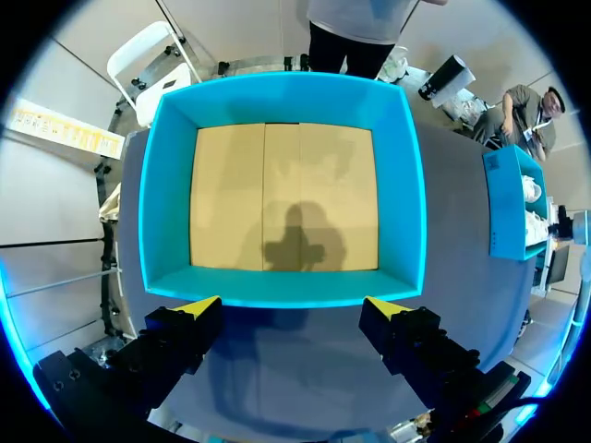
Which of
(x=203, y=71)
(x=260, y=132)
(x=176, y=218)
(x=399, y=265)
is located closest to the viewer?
(x=399, y=265)

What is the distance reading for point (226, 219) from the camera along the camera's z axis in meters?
0.337

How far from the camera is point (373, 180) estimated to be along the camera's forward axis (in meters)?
0.340

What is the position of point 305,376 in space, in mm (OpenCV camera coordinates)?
(25, 337, 343)

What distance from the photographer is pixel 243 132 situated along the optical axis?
337 mm

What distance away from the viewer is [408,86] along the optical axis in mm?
1154

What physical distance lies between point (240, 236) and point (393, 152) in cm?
29.5

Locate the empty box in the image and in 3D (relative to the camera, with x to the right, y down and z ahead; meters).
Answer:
(277, 97), at (-0.025, -0.200, 0.255)

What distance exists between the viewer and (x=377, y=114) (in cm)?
28.1

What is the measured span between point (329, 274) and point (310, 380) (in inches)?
10.83

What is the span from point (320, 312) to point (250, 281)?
0.519 feet

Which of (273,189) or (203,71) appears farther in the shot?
(203,71)

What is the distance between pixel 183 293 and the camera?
20.2 centimetres

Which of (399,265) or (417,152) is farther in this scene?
(399,265)

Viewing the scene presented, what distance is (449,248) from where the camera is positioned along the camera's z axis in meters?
0.346

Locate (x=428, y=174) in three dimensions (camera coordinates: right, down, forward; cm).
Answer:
(29.5, -11.2, 34.6)

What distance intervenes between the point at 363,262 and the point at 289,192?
0.185 m

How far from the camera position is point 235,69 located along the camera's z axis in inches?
45.34
